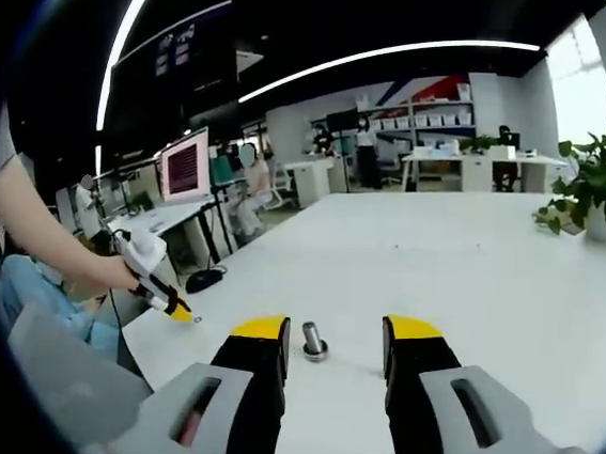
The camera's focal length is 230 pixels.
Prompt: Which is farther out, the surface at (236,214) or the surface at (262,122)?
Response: surface at (262,122)

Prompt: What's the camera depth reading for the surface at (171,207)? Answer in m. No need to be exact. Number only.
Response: 0.8

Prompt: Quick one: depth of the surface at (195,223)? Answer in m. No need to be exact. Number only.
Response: 2.2

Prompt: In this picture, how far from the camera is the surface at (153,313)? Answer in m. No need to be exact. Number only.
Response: 0.5

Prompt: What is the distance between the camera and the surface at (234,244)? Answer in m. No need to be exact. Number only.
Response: 2.5

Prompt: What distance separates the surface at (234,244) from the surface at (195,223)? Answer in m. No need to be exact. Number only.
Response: 0.5

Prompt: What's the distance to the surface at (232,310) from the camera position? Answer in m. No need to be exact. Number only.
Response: 0.4

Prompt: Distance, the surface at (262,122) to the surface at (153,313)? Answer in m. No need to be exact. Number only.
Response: 6.7

